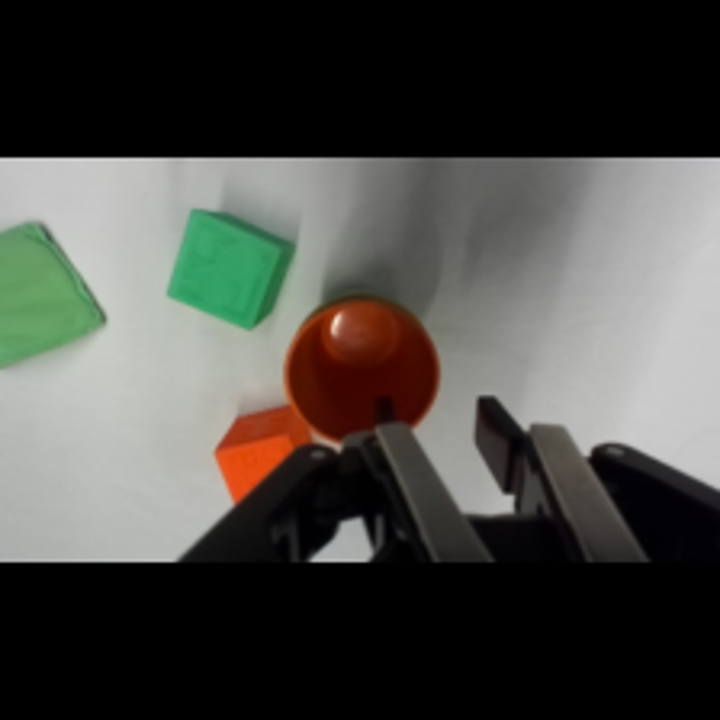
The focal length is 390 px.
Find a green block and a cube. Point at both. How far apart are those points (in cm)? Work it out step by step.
Green block: at (233, 271), depth: about 23.2 cm
Cube: at (255, 445), depth: about 26.9 cm
Offset across the image: about 11.2 cm
Depth offset = 26.9 - 23.2 = 3.7 cm
Distance = sqrt(offset across the image^2 + depth offset^2) = sqrt(11.2^2 + 3.7^2) = 11.8 cm
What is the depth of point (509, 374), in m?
0.303
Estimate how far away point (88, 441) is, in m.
0.327
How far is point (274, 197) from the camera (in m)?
0.268
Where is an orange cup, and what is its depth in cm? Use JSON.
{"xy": [351, 358], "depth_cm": 27.9}
